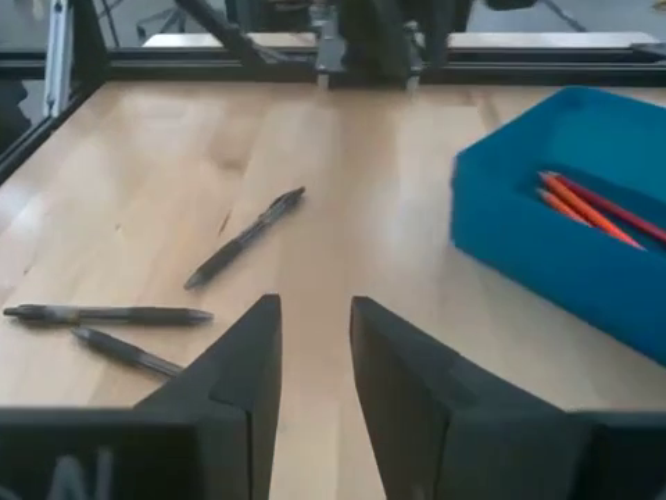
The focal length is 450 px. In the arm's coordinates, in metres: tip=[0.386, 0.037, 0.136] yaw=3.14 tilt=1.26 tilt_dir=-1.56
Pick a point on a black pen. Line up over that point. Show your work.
Black pen: at (287, 200)
Where the gripper would land: below the picture
Offset right in the picture ≈ -0.006 m
Offset up in the picture ≈ 0.249 m
Picture right, in the arm's axes = (cos(yaw), sin(yaw)) = (cos(3.14), sin(3.14)) = (-1.000, 0.002)
Picture up, in the arm's axes = (-sin(yaw), cos(yaw)) = (-0.002, -1.000)
Move = offset right × picture right + offset up × picture up = -0.006 × (-1.000, 0.002) + 0.249 × (-0.002, -1.000) = (0.006, -0.249) m
Target = tip + move = (0.386, 0.037) + (0.006, -0.249) = (0.392, -0.212) m
Length of the move = √(0.006² + (-0.249)²) = 0.249 m
Lined up already (within 0.02 m)? 0.249 ≥ 0.02, so no
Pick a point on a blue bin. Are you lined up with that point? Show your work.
Blue bin: at (633, 147)
Where the gripper would land: below the picture
Offset right in the picture ≈ 0.277 m
Offset up in the picture ≈ 0.259 m
Picture right, in the arm's axes = (cos(yaw), sin(yaw)) = (cos(3.14), sin(3.14)) = (-1.000, 0.002)
Picture up, in the arm's axes = (-sin(yaw), cos(yaw)) = (-0.002, -1.000)
Move = offset right × picture right + offset up × picture up = 0.277 × (-1.000, 0.002) + 0.259 × (-0.002, -1.000) = (-0.278, -0.258) m
Target = tip + move = (0.386, 0.037) + (-0.278, -0.258) = (0.108, -0.221) m
Length of the move = √((-0.278)² + (-0.258)²) = 0.379 m
Lined up (within 0.02 m)? 0.379 ≥ 0.02, so no
